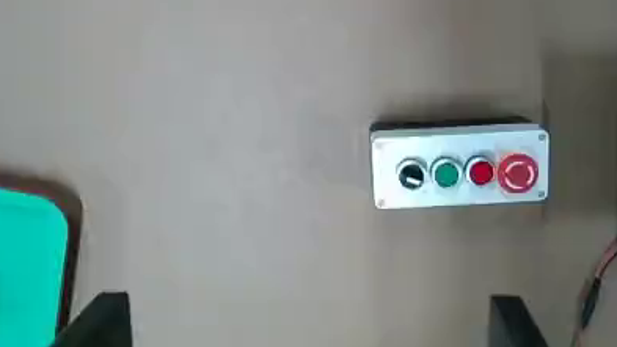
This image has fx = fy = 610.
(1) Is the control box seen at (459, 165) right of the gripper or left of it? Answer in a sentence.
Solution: Relative to the end effector, the control box seen at (459, 165) falls on the right.
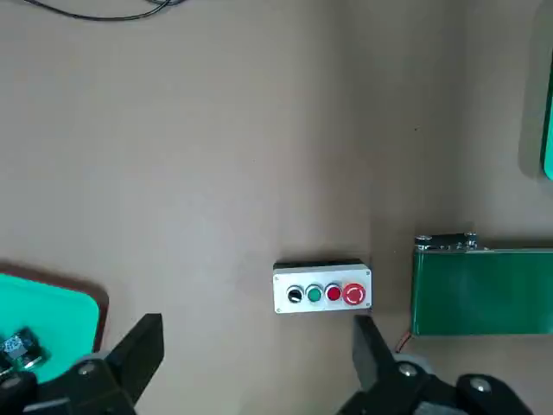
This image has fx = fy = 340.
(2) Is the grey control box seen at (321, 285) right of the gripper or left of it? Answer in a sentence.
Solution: Relative to the end effector, the grey control box seen at (321, 285) falls on the right.
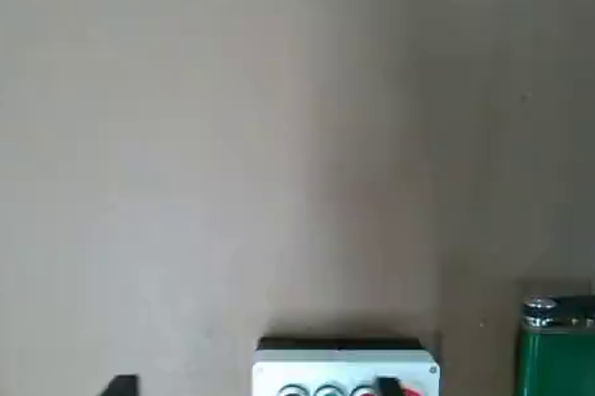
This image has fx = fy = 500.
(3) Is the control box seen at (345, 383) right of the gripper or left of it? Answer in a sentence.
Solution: Relative to the end effector, the control box seen at (345, 383) falls on the right.
